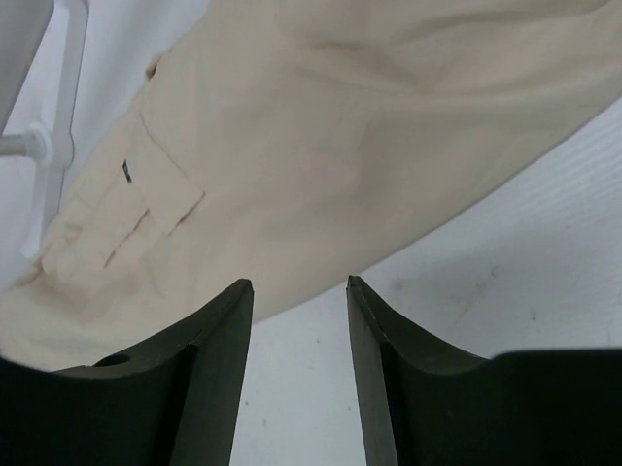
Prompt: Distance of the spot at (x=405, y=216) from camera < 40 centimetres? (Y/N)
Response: Y

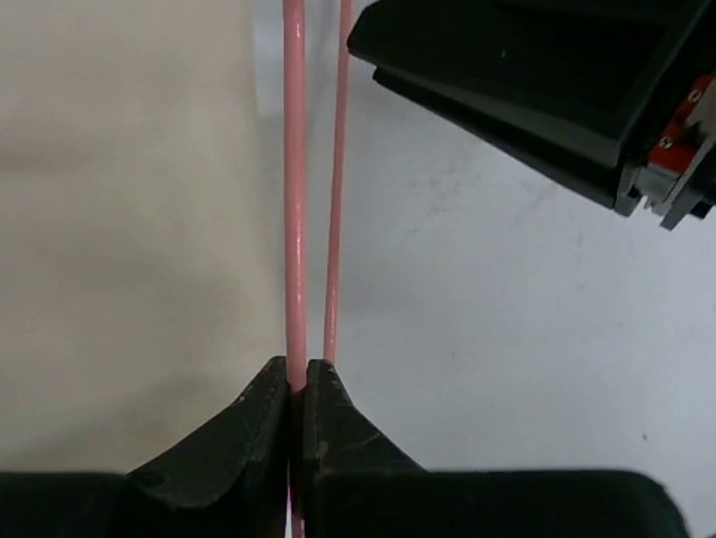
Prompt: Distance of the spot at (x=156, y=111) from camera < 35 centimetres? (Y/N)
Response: Y

